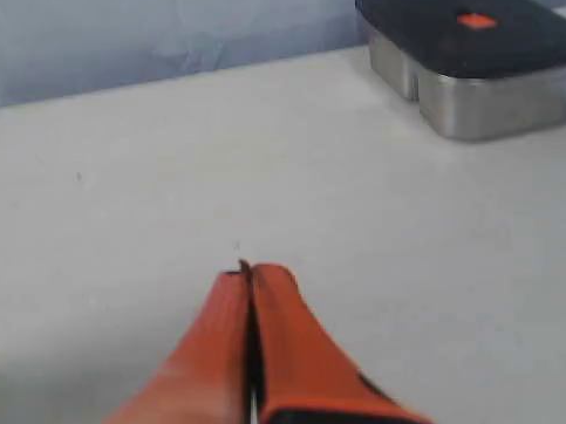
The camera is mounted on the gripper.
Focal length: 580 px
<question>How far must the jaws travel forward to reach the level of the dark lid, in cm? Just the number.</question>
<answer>37.5</answer>
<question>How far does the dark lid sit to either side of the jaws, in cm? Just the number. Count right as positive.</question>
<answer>19.3</answer>
